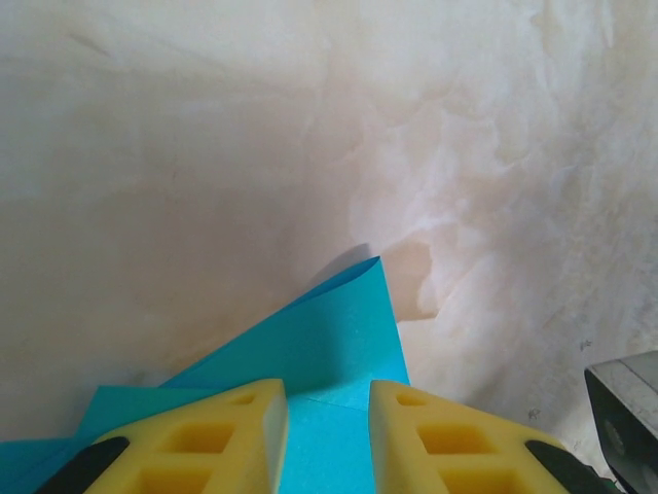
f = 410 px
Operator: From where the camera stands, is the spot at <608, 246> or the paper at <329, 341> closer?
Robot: the paper at <329, 341>
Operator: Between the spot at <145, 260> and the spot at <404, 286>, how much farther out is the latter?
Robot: approximately 1.7 inches
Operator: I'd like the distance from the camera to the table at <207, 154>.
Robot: approximately 2.9 inches
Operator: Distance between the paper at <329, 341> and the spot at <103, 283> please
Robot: approximately 2.0 inches
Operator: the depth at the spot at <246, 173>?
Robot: approximately 3.1 inches
